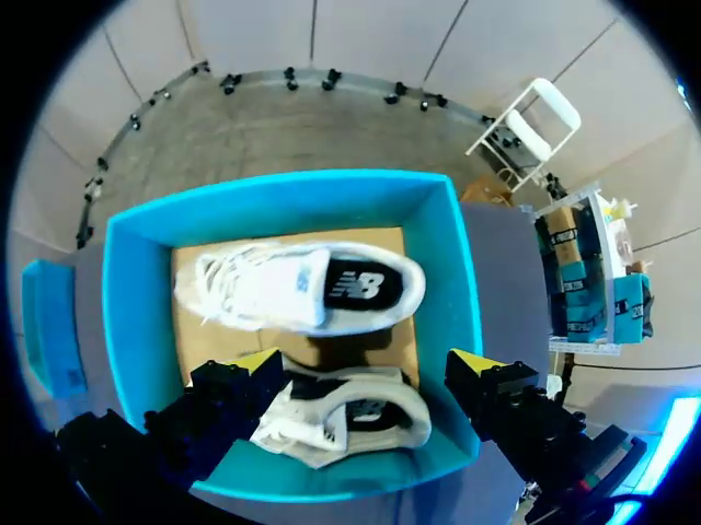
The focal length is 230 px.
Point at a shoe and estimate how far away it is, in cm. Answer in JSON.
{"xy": [314, 289], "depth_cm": 17.3}
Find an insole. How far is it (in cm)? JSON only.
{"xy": [358, 284], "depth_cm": 25.7}
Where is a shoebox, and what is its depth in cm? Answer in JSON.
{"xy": [334, 199], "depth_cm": 21.7}
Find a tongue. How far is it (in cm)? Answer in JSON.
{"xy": [292, 279], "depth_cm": 18.1}
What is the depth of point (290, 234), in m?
0.298
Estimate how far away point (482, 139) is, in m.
1.288
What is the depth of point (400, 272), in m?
0.257
